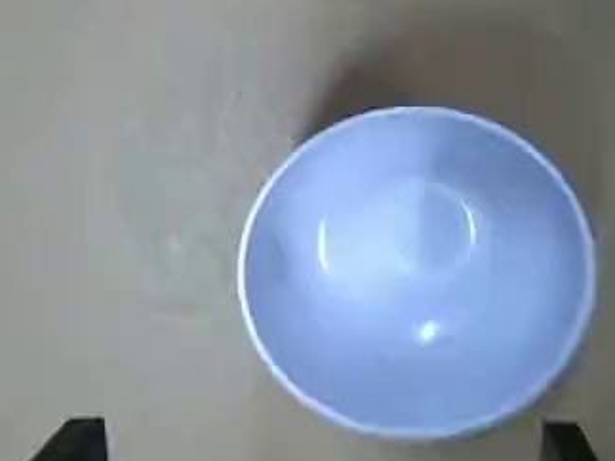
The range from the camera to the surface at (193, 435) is 37.6 centimetres.
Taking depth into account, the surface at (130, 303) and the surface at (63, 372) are 5.2 centimetres apart.
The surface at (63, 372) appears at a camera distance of 37.2 centimetres.
